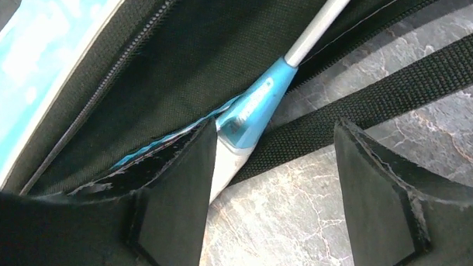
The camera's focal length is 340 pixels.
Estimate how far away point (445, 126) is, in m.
0.147
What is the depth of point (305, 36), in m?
0.149
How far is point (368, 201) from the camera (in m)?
0.094
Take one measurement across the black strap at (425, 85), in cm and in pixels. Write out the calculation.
Actual size ≈ 1.9 cm
Opposite edges: (413, 62), (433, 101)
Size in the image = √((433 − 413)² + (101 − 62)²) = 44 px
